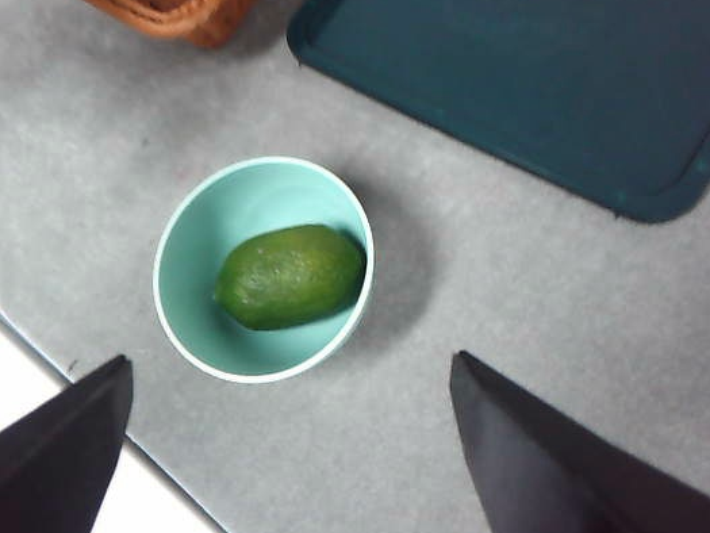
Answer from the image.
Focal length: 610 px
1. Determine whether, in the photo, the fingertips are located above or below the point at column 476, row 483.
above
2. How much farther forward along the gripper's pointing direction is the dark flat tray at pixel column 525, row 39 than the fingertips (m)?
0.276
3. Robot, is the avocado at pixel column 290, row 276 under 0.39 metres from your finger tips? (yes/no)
yes
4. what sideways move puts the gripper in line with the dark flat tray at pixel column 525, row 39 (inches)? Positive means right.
5.5
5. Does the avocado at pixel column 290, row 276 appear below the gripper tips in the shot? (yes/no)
no
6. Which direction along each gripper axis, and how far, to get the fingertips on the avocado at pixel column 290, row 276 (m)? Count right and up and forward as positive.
-0.001, -0.063, 0.175
